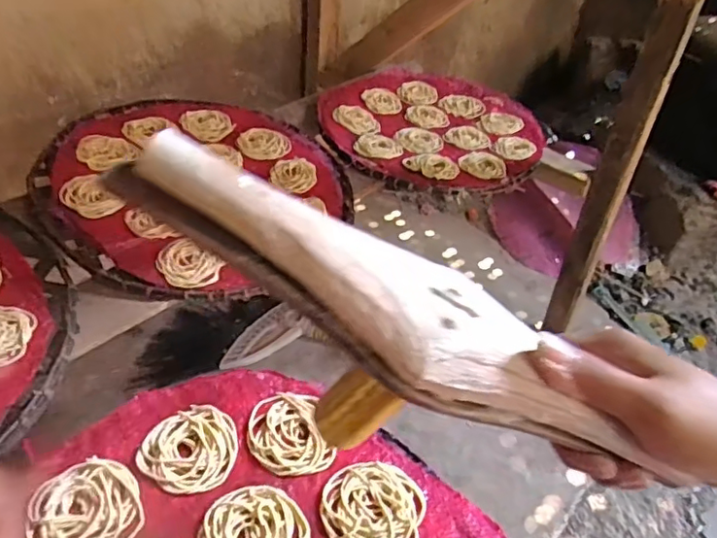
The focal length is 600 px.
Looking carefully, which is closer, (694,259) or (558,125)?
(694,259)

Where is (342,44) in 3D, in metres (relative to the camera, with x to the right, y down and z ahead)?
(-0.033, -0.467, 1.246)

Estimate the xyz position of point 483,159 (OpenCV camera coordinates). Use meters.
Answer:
(0.185, -0.162, 0.891)

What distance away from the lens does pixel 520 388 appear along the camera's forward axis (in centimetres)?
26.6

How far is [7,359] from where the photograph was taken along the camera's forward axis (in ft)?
1.75

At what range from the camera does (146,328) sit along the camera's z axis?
42.09 inches

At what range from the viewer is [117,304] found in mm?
615

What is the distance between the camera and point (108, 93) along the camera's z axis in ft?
3.14

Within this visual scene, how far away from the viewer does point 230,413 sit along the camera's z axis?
46.7 cm

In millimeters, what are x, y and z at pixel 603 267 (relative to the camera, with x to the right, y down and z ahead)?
(515, -3, 1262)

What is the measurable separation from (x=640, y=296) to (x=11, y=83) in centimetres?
117.3

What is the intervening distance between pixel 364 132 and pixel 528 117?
0.28 meters

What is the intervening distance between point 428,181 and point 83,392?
2.082 ft

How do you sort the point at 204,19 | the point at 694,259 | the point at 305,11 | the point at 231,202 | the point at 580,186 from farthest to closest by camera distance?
the point at 694,259
the point at 305,11
the point at 204,19
the point at 580,186
the point at 231,202

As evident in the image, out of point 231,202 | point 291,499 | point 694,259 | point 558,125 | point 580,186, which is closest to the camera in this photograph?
point 231,202

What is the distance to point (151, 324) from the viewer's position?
3.518 ft

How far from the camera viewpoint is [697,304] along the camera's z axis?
3.981ft

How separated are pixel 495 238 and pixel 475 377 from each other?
1.14 m

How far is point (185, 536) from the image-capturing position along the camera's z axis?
15.31 inches

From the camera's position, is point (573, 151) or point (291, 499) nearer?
point (291, 499)

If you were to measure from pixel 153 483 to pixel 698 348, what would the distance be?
103.0 cm

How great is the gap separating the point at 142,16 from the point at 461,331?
87.8 cm

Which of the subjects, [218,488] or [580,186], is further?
[580,186]
